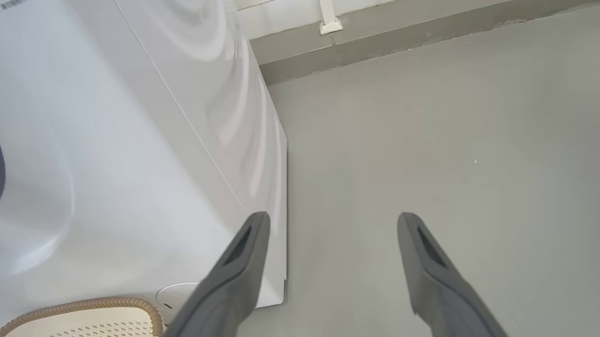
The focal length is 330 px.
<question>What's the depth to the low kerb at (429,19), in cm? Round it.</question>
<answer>The range from the camera to the low kerb at (429,19) is 95 cm.</answer>
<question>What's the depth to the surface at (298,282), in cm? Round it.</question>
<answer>The range from the camera to the surface at (298,282) is 51 cm.</answer>
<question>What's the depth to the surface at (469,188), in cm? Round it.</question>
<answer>The range from the camera to the surface at (469,188) is 54 cm.</answer>
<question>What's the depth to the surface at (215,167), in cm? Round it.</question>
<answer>The range from the camera to the surface at (215,167) is 35 cm.</answer>
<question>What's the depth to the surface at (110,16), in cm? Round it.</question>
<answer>The range from the camera to the surface at (110,16) is 24 cm.</answer>
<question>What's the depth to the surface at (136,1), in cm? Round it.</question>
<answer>The range from the camera to the surface at (136,1) is 27 cm.</answer>
